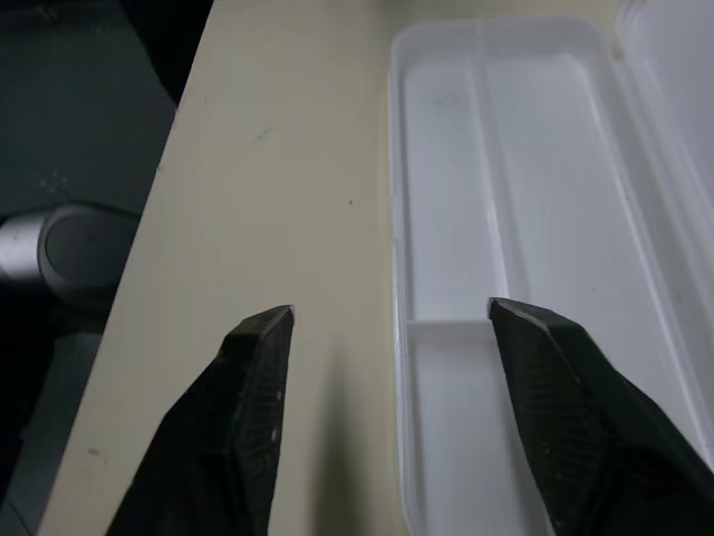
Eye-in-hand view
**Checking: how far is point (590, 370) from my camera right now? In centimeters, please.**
6.7 centimeters

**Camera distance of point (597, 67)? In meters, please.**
0.172 meters

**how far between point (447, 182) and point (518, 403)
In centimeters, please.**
9.0 centimeters

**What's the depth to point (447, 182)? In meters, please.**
0.157 meters

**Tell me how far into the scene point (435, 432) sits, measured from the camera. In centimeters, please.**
12.1 centimeters

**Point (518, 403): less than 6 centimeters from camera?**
no

